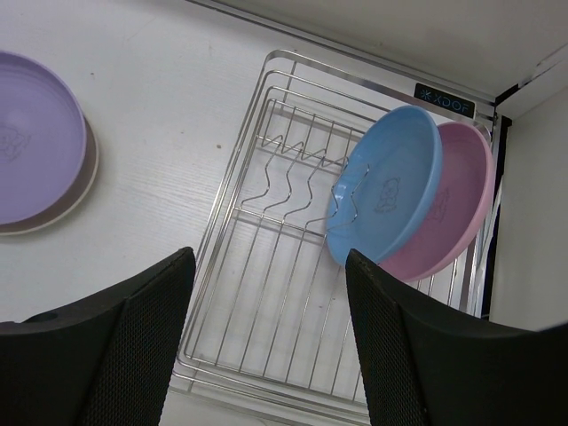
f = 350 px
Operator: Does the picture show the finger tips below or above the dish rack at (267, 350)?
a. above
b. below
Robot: a.
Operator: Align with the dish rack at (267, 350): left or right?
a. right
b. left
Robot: b.
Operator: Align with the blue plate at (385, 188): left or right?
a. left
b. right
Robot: b.
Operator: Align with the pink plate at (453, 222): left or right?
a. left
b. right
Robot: b.
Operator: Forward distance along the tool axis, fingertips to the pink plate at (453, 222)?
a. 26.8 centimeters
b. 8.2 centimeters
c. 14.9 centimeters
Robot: c.
